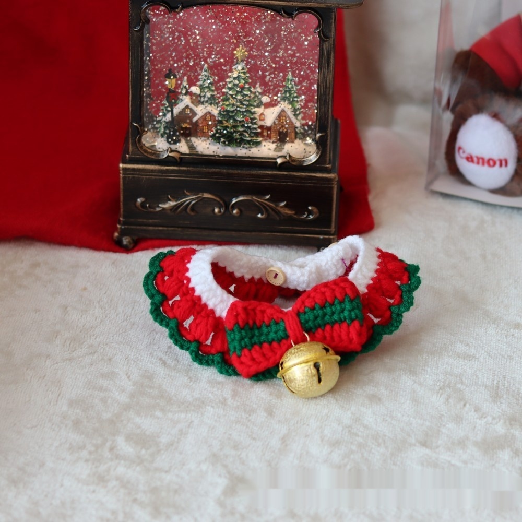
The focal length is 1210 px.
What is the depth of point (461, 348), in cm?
65.4
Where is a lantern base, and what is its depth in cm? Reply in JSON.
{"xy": [228, 203], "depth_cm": 72.1}
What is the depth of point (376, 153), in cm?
85.3
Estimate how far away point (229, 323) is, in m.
0.62
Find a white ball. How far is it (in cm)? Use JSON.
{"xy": [486, 152], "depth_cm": 76.2}
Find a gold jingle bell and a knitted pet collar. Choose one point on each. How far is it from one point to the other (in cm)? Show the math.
Gold jingle bell: pixel (309, 369), depth ~ 60.0 cm
Knitted pet collar: pixel (258, 292), depth ~ 66.8 cm
Difference across the image ~ 4.4 cm
Depth difference = 66.8 - 60.0 = 6.8 cm
Total distance = sqrt(difference across the image**2 + depth difference**2) = sqrt(4.4**2 + 6.8**2) = 8.1 cm
